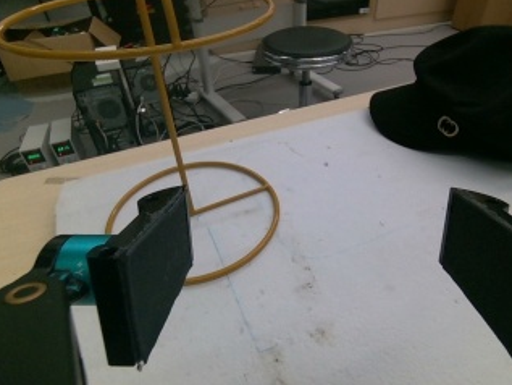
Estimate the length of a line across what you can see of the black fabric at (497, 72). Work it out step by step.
Actual size ≈ 14.6 cm
Edge pixels: (492, 155), (500, 26)
Size in the image = √((500 - 492)² + (155 - 26)²) = 129 px
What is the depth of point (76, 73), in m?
1.389
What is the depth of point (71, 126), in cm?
149.5
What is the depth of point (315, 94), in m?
1.956
